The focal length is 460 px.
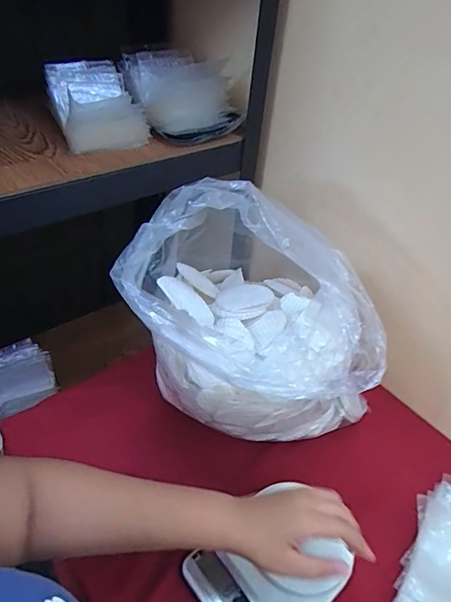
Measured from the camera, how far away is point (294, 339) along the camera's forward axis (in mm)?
479

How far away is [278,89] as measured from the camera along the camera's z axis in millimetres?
690

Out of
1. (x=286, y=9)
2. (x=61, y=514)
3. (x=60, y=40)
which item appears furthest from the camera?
(x=60, y=40)

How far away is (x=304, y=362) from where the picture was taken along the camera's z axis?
0.465 metres

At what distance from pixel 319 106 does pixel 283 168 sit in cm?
10.6

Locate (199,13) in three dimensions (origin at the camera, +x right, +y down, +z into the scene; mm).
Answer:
(-41, -443, 680)

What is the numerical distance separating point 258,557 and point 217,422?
0.148 m

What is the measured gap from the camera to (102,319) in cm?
100.2

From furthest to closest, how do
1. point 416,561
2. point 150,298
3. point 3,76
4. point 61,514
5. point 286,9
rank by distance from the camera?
point 3,76 > point 286,9 > point 416,561 > point 150,298 > point 61,514

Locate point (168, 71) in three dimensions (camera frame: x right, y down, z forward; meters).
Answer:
(-0.081, -0.330, 0.639)

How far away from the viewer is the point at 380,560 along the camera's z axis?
1.761 feet

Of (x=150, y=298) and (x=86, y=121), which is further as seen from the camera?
(x=86, y=121)

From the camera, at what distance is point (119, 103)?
22.01 inches

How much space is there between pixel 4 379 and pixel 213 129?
0.575 metres

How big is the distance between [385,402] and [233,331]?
1.049ft

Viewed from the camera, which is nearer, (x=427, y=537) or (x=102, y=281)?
(x=427, y=537)

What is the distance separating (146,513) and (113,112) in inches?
18.02

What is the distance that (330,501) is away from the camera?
44.7cm

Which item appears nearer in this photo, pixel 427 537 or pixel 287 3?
pixel 427 537

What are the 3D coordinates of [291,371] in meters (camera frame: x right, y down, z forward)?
(0.067, 0.071, 0.465)

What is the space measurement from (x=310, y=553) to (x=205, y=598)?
0.451 ft

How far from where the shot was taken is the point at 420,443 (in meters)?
0.665

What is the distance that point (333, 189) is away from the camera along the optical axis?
26.86 inches
